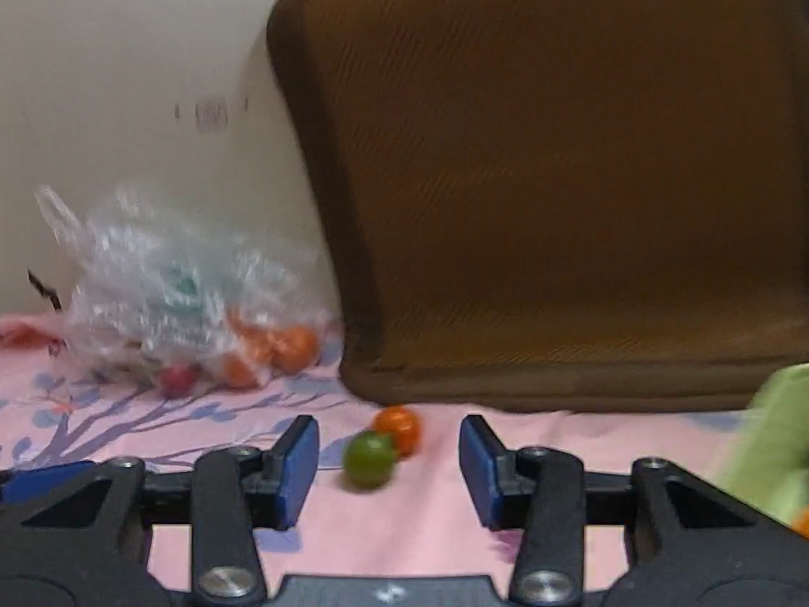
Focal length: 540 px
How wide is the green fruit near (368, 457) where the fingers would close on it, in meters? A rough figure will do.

0.03 meters, roughly.

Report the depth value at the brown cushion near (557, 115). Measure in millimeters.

That's 323 millimeters.

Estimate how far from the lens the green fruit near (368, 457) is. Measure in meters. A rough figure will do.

The camera is 0.27 meters from the green fruit near (368, 457).

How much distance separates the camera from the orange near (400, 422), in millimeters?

295 millimeters, roughly.

